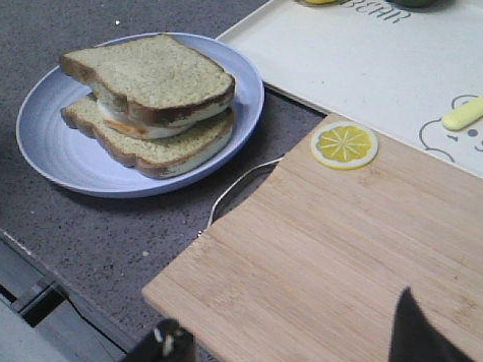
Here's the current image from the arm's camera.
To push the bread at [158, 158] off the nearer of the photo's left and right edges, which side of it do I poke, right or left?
right

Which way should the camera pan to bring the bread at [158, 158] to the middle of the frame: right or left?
left

